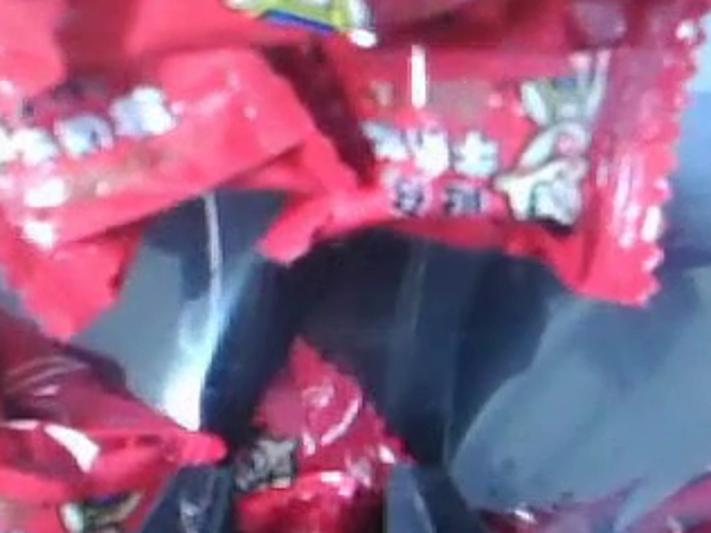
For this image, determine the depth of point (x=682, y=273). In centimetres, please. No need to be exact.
The camera is 12 centimetres from point (x=682, y=273).
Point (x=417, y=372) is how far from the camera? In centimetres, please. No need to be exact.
Looks like 12 centimetres.
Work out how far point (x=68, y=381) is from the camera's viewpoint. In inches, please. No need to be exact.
Close to 5 inches.
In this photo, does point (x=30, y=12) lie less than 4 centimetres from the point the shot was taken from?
No.
